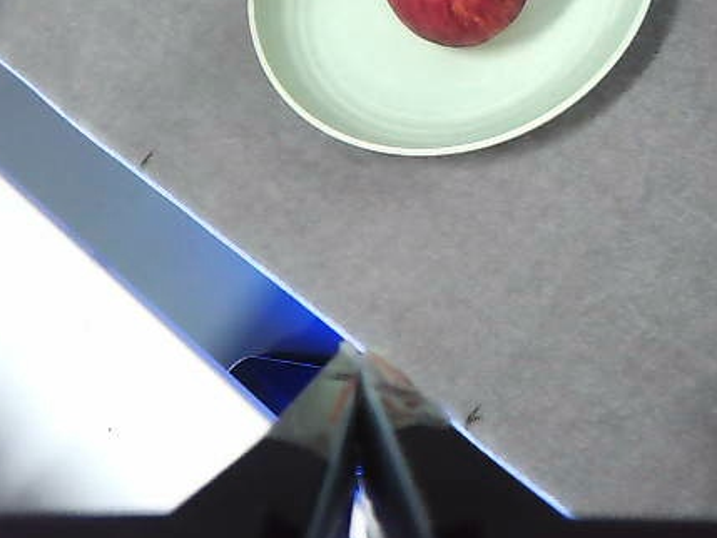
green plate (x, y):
[348, 42]
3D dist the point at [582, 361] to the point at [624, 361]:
0.7 in.
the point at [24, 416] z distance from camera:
15.0 in.
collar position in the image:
Not found.
